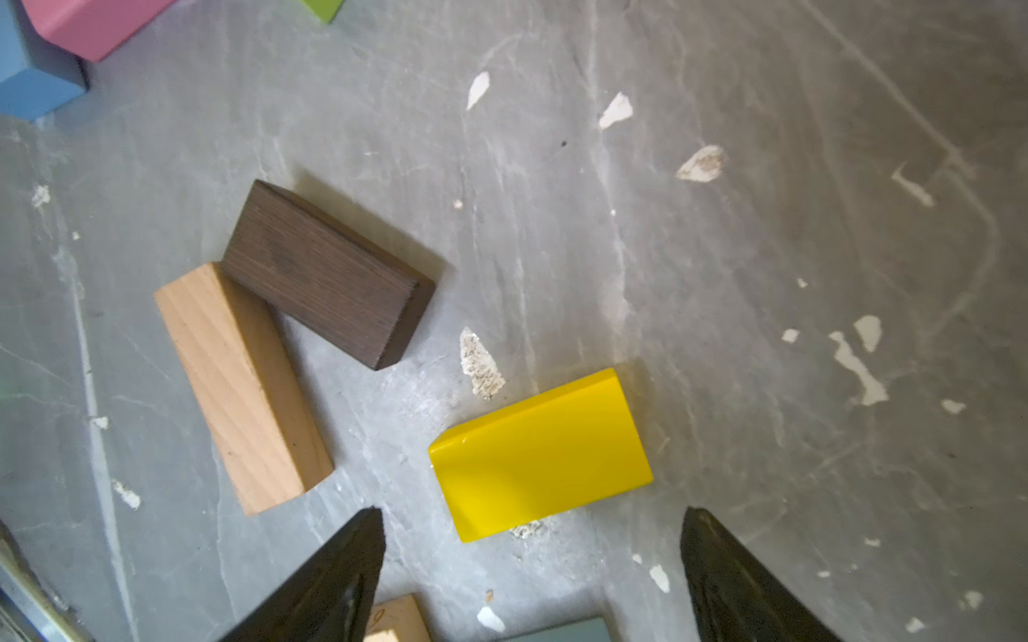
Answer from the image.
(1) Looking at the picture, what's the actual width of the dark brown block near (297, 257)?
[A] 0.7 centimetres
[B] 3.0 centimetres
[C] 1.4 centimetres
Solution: [B] 3.0 centimetres
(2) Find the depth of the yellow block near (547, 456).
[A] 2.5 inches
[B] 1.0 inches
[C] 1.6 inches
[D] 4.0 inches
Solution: [D] 4.0 inches
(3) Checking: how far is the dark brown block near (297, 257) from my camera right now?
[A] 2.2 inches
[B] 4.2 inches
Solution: [B] 4.2 inches
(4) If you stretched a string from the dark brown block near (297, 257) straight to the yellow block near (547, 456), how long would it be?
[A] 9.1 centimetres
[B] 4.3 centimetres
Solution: [A] 9.1 centimetres
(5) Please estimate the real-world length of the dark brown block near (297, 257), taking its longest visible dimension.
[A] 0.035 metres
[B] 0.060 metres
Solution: [B] 0.060 metres
